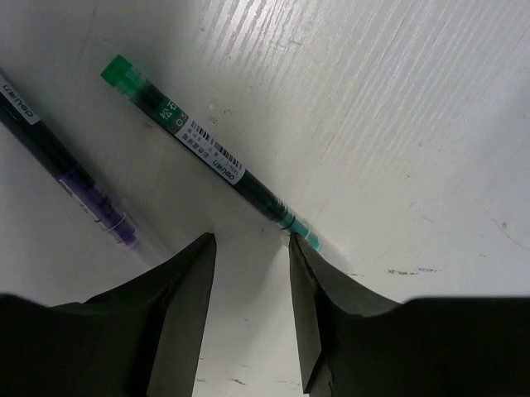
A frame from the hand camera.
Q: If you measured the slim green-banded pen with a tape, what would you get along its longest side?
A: 123 mm
